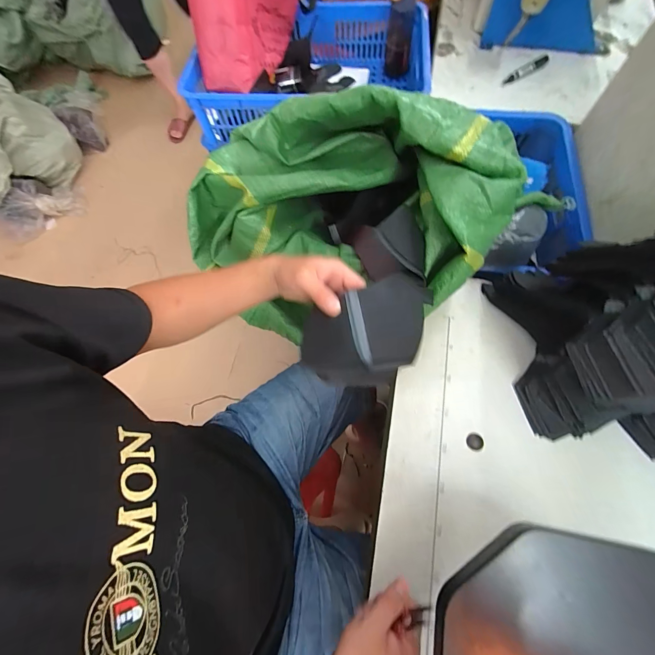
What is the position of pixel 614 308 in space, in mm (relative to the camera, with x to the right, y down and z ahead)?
(299, -20, 332)

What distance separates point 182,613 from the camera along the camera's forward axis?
237 mm

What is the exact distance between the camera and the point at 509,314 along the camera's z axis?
1.661 feet

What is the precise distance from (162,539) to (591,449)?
52.2cm

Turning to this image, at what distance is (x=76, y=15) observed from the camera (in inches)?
66.42

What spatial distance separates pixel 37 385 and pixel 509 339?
1.815 ft

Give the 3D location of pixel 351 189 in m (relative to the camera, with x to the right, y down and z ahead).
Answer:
(0.039, -0.226, 0.522)

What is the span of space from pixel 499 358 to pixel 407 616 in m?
0.345

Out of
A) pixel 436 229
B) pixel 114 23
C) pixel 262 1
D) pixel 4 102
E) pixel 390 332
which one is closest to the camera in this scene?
pixel 390 332

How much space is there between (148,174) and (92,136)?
0.944 feet

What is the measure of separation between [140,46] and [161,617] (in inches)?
94.90

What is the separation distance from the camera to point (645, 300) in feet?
1.012

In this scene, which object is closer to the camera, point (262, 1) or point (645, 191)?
point (645, 191)

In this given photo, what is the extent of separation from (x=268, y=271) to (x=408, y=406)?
0.274m

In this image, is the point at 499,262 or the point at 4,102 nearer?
the point at 499,262

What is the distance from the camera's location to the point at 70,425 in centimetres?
21.1

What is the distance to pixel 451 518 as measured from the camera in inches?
16.05

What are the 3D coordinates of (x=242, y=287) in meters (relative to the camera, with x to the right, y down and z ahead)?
(-0.109, -0.051, 0.410)

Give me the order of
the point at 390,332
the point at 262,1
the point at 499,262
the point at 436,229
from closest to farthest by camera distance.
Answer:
the point at 390,332 → the point at 436,229 → the point at 499,262 → the point at 262,1

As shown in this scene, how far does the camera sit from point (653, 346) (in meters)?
0.295

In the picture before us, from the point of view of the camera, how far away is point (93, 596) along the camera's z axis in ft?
0.615

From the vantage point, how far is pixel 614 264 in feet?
1.180

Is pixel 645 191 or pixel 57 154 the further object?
pixel 57 154
